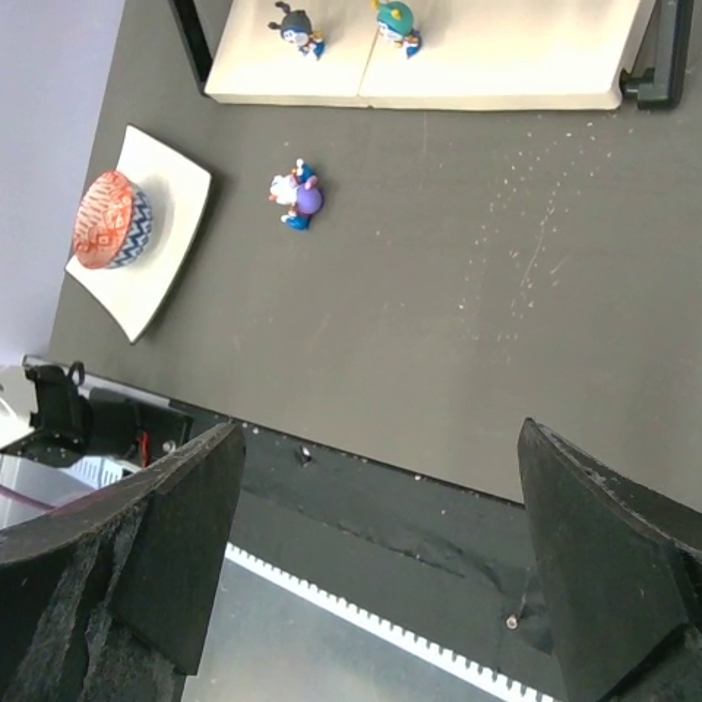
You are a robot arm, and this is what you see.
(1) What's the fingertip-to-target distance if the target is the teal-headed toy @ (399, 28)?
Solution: ~0.409 m
